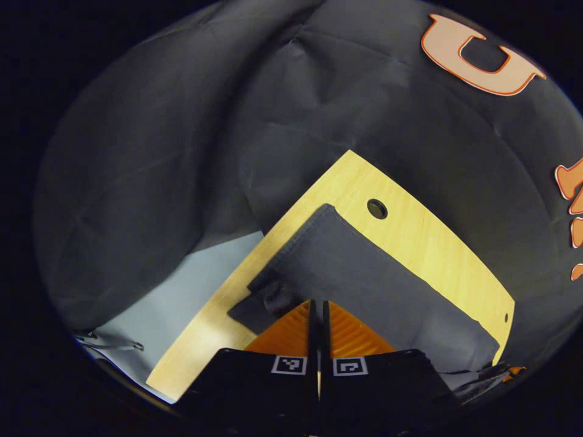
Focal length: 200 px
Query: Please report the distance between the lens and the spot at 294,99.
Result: 45.8 centimetres
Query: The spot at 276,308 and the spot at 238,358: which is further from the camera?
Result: The spot at 276,308
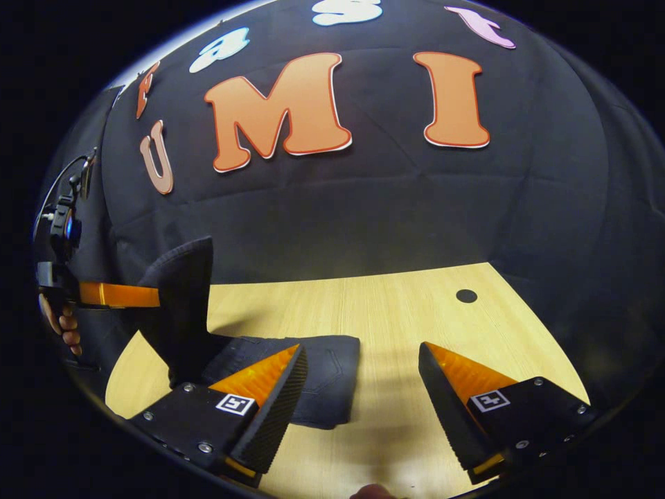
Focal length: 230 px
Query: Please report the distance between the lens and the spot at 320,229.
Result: 54.1 centimetres
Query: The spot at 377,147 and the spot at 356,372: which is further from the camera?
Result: The spot at 377,147
